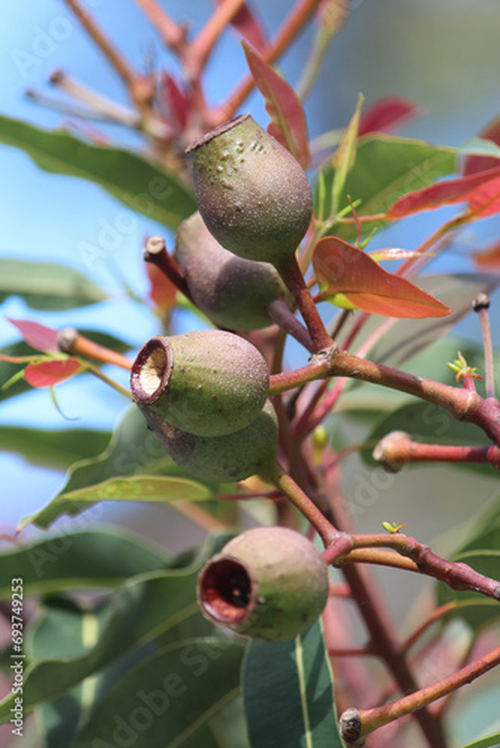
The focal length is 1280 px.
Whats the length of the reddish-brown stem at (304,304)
0.020 metres.

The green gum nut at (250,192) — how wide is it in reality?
0.023 metres.

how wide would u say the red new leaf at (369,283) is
0.010 metres.

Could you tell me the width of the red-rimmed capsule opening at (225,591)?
0.014 metres.

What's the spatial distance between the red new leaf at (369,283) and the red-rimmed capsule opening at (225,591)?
0.076 metres.

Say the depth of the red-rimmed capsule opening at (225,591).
0.257 metres.

